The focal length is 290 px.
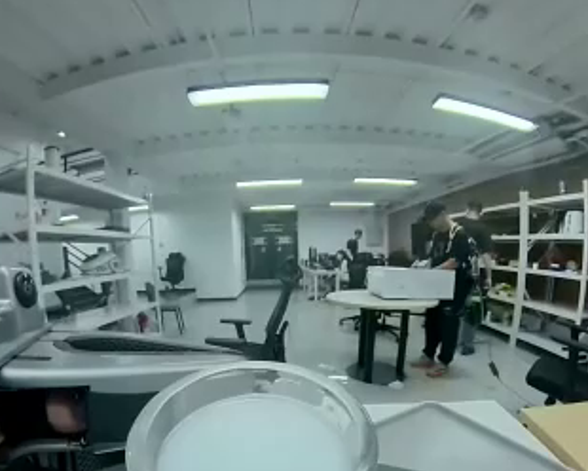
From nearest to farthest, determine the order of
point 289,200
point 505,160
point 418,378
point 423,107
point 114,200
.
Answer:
point 418,378 < point 114,200 < point 423,107 < point 505,160 < point 289,200

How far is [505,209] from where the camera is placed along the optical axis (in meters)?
3.71

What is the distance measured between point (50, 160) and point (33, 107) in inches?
33.71

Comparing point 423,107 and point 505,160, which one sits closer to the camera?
point 423,107

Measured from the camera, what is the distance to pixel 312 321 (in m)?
4.43

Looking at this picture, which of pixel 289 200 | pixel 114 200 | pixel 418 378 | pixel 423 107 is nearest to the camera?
pixel 418 378

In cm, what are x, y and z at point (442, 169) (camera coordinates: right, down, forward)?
(282.9, -134.7, 545.3)

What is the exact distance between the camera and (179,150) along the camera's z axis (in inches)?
157.62

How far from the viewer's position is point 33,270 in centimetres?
140.5

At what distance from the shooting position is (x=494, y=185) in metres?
4.61

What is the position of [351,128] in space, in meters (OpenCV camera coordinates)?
(0.800, -1.497, 4.081)

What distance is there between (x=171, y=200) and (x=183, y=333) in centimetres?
348.5

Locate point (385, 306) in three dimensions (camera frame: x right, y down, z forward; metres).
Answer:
(0.694, 0.502, 2.062)

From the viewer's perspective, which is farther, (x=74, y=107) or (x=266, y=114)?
(x=266, y=114)

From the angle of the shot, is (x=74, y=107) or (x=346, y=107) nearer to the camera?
(x=74, y=107)

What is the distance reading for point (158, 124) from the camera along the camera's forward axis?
3.45 metres

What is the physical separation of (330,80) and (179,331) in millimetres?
3801

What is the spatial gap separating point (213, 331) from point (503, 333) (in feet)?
14.50

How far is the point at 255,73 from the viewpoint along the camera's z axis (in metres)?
2.67

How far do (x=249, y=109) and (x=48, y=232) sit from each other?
2558mm

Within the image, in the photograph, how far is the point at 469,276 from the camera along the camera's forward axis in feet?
8.02

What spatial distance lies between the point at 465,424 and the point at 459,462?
121 mm

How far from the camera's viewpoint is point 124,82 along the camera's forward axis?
2397 millimetres
